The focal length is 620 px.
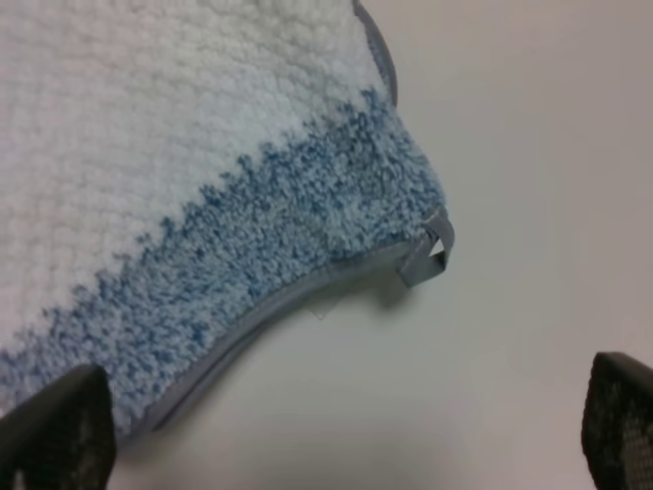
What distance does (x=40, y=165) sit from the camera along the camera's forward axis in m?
0.180

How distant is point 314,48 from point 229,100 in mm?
32

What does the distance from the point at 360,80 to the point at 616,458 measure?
5.06 inches

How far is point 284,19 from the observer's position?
189mm

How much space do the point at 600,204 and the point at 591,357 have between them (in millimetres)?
74

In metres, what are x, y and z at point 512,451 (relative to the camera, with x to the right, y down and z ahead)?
(0.087, 0.097, 0.296)

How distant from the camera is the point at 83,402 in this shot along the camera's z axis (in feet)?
0.332

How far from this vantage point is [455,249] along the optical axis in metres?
0.265

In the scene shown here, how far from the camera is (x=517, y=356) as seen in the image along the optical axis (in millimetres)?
286

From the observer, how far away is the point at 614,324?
0.989ft

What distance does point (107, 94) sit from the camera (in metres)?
0.187

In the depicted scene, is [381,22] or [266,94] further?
[381,22]

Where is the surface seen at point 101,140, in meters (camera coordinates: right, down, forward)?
(-0.068, -0.032, 0.186)

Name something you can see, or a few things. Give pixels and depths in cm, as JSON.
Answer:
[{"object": "small loop tag", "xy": [428, 256], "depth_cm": 21.2}, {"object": "grey hem", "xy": [287, 296], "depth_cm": 21.7}]

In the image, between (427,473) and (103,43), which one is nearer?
(103,43)

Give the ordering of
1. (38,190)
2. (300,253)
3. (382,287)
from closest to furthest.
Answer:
(38,190), (300,253), (382,287)

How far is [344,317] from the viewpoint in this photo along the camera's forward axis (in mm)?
254

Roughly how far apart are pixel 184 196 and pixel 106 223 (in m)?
0.025
